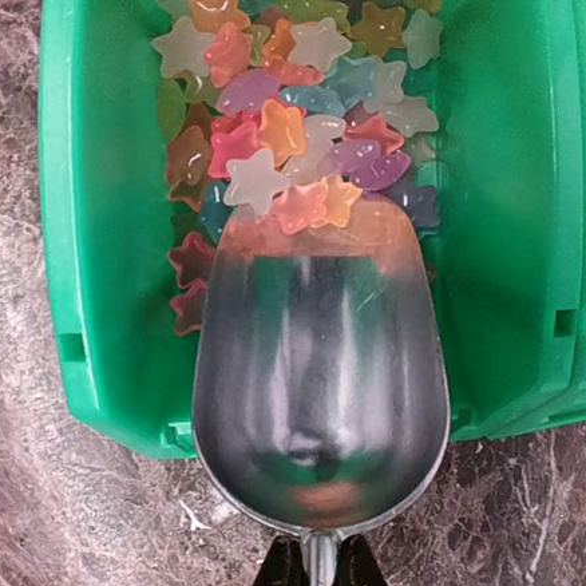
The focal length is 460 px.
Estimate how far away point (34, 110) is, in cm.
14.9
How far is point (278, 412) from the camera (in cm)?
9.6
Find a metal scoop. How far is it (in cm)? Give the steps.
Location: (321, 404)
Endpoints: (193, 428), (448, 413)
Size in pixels = sqrt((448 - 193)^2 + (428 - 413)^2) = 255 px
True size: about 5.6 cm
Depth = focal length * true size / size in pixels = 460 * 5.6 / 255 = 10.1 cm
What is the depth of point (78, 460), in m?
0.164
